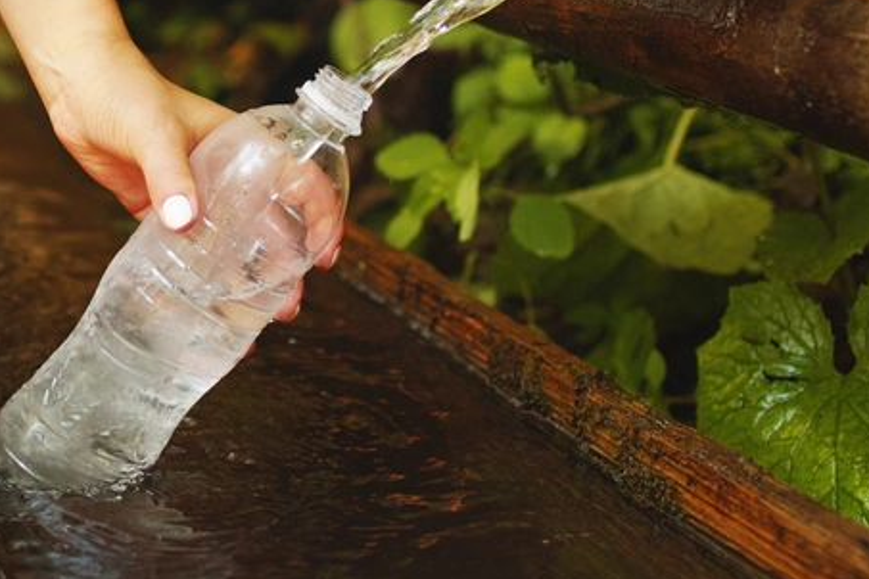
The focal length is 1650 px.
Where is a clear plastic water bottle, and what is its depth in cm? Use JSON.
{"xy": [185, 298], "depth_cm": 66.0}
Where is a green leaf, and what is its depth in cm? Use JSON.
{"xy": [680, 217], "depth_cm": 83.0}
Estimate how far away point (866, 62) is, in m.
0.55
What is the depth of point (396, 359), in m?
0.74
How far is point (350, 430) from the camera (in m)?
0.68
